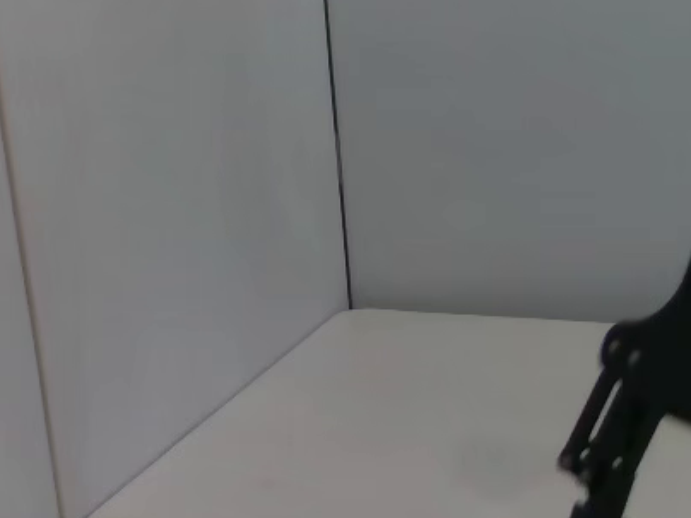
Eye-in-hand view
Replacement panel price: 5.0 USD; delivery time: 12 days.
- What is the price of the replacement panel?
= The replacement panel costs 5.0 USD.
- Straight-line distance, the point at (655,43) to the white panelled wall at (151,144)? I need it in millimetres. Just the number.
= 388
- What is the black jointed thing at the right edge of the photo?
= It looks like part of the robot's gripper, with jointed black links.
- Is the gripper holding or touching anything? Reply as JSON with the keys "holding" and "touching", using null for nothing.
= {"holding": null, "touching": null}
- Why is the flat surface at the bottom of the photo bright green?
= The flat surface isn't green; it is a plain pale off-white.
